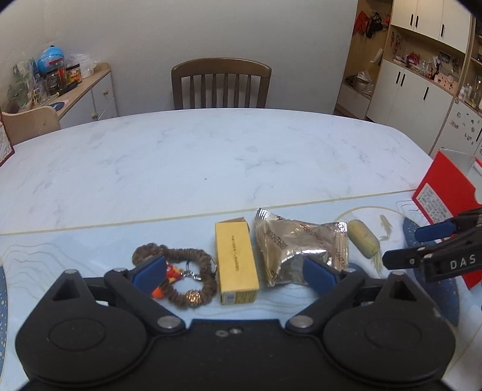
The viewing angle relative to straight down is 46 degrees.
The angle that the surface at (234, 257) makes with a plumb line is 89 degrees.
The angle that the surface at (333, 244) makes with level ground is 33 degrees.
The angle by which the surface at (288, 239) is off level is 24 degrees.
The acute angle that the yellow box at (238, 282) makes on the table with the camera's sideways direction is 83 degrees.
